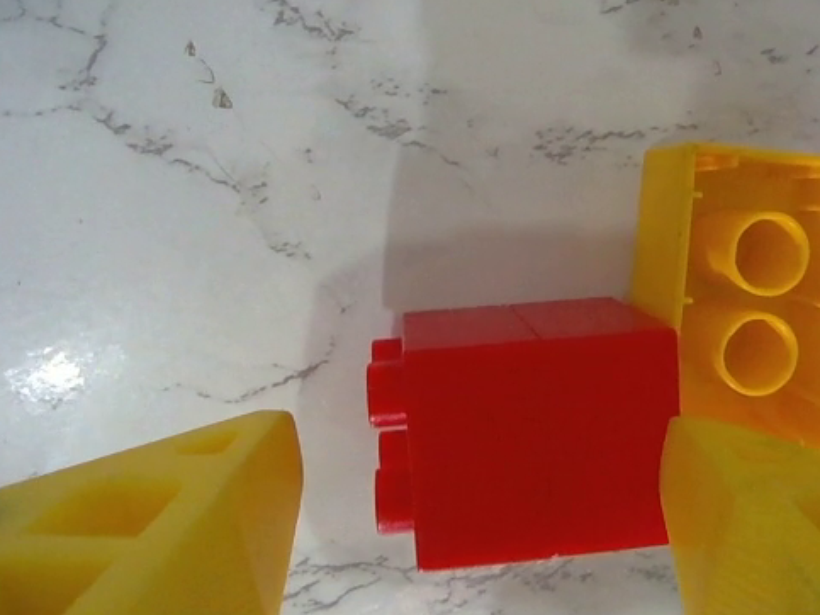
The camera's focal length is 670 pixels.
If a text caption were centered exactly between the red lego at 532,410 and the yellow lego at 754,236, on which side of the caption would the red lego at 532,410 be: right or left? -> left
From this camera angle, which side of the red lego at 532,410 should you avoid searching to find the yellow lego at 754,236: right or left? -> left
